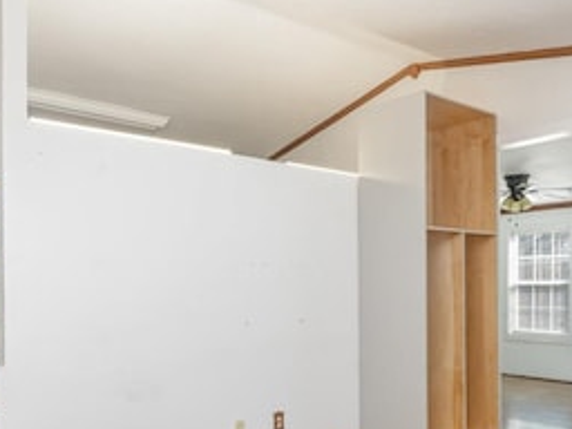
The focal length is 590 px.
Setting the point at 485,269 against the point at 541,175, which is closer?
the point at 485,269

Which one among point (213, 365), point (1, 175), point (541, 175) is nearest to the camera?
point (1, 175)

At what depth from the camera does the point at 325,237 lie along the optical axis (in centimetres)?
405

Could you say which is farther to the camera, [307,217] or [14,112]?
[307,217]

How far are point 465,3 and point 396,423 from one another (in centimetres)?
261

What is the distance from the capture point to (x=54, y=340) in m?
2.89

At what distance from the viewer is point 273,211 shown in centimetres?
382

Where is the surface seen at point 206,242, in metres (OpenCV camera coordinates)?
(-0.45, 0.18, 3.49)

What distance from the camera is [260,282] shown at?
3.71 m

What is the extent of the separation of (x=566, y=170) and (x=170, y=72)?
395 cm

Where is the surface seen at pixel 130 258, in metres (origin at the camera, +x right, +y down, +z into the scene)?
(-0.81, 0.25, 3.18)

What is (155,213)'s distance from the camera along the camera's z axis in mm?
3293

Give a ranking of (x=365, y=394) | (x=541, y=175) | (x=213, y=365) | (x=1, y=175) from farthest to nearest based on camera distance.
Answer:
(x=541, y=175)
(x=365, y=394)
(x=213, y=365)
(x=1, y=175)

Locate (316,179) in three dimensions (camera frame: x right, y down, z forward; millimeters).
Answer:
(222, -213, 4049)

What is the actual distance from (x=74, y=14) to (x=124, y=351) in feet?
6.89

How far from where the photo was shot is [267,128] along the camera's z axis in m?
5.75

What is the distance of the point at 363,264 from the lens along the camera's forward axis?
13.7 ft

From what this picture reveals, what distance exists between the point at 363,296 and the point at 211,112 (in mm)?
2212

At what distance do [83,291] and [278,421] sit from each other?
147 cm

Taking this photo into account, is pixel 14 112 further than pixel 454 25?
No

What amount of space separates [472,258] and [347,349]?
1229 mm

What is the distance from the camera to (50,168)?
2.97 metres

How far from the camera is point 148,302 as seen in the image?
3.22 m
